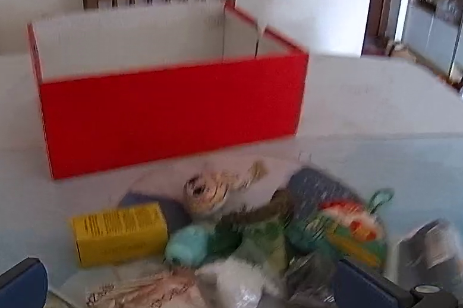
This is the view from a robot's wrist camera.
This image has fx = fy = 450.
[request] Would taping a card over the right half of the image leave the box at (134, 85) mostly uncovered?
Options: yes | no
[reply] yes
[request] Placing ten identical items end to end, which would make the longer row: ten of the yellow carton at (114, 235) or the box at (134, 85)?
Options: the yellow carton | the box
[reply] the box
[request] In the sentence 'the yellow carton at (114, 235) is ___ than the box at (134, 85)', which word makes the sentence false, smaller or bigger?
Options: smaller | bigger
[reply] bigger
